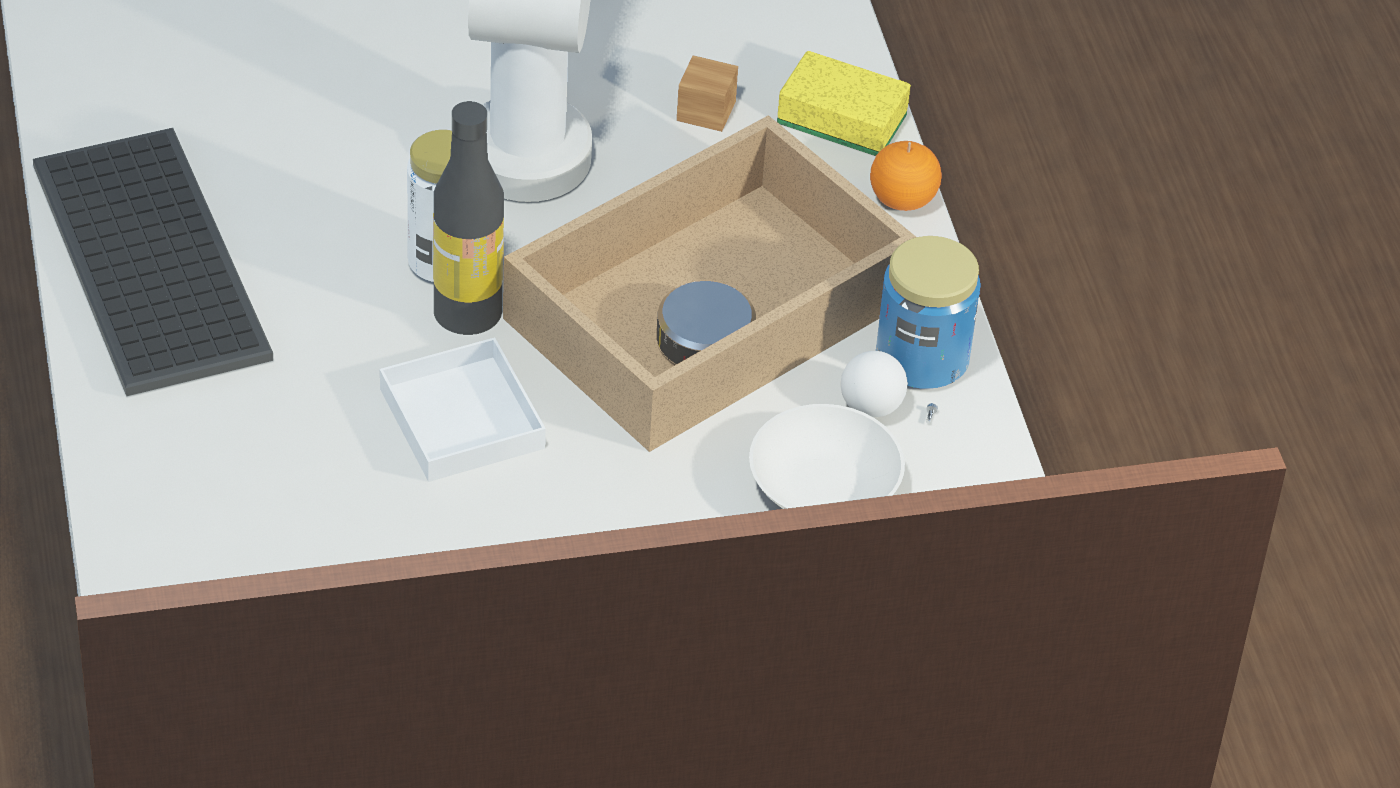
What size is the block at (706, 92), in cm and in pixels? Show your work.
Real size ~ 6.2 cm
Opposite edges: (699, 126), (714, 60)
Apparent size = sqrt((714 - 699)**2 + (126 - 60)**2) = 68 px
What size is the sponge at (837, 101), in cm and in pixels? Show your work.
Real size ~ 11.2 cm
Opposite edges: (785, 84), (901, 122)
Apparent size = sqrt((901 - 785)**2 + (122 - 84)**2) = 122 px
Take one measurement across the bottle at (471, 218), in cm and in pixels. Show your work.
Real size ~ 5.9 cm
Opposite edges: (433, 218), (503, 218)
Apparent size = 503 - 433 = 70 px
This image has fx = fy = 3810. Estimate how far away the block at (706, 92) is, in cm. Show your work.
Distance from the camera = focal length * real size / apparent size = 3810 * 6.2 / 68 = 347.4 cm
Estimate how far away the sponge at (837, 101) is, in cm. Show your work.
Distance from the camera = focal length * real size / apparent size = 3810 * 11.2 / 122 = 349.8 cm
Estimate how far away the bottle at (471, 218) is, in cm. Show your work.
Distance from the camera = focal length * real size / apparent size = 3810 * 5.9 / 70 = 321.1 cm
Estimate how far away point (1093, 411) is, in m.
4.48
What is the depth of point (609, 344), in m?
3.19
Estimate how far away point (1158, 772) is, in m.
2.87
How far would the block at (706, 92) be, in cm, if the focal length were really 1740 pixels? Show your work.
Distance from the camera = focal length * real size / apparent size = 1740 * 6.2 / 68 = 158.6 cm
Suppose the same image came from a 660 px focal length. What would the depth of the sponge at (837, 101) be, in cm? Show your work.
Distance from the camera = focal length * real size / apparent size = 660 * 11.2 / 122 = 60.6 cm
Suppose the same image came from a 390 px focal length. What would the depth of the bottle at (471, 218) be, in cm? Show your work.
Distance from the camera = focal length * real size / apparent size = 390 * 5.9 / 70 = 32.9 cm
